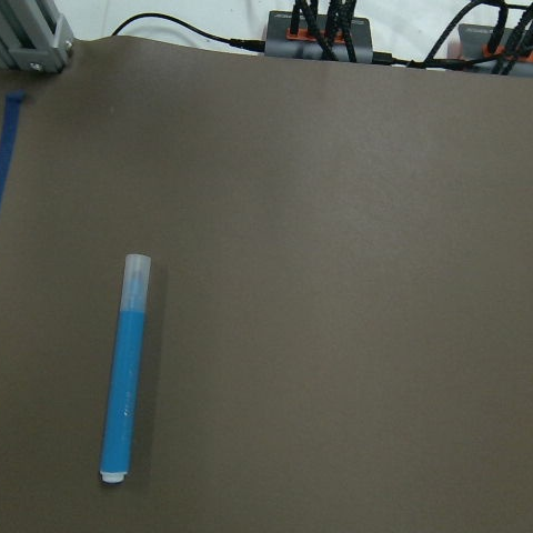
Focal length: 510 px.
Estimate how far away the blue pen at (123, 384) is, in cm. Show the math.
Actual size ≈ 13.2 cm
Endpoints: (113, 482), (137, 254)
Size in the image = √((137 - 113)² + (482 - 254)²) = 229 px
Distance from the camera = focal length × actual size / size in the image = 510 × 13.2 / 229 = 29.4 cm
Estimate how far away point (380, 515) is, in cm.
29.6
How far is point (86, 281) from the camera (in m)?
0.323
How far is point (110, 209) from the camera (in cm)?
33.5
